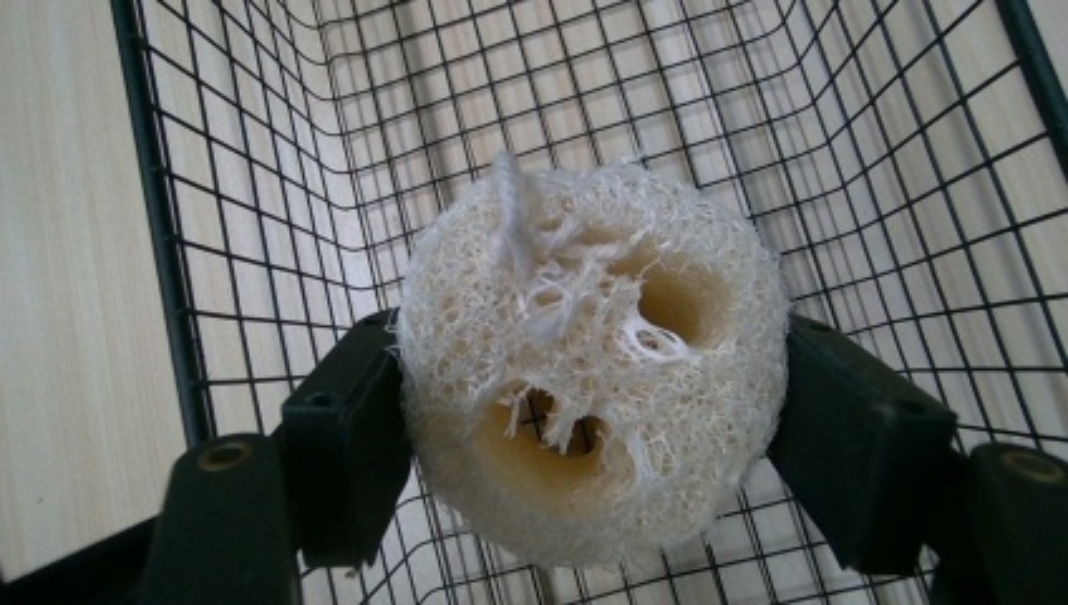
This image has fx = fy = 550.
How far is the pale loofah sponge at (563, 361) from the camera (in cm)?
8.0
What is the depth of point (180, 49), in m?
0.192
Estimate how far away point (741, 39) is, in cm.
16.6
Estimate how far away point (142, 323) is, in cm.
18.4
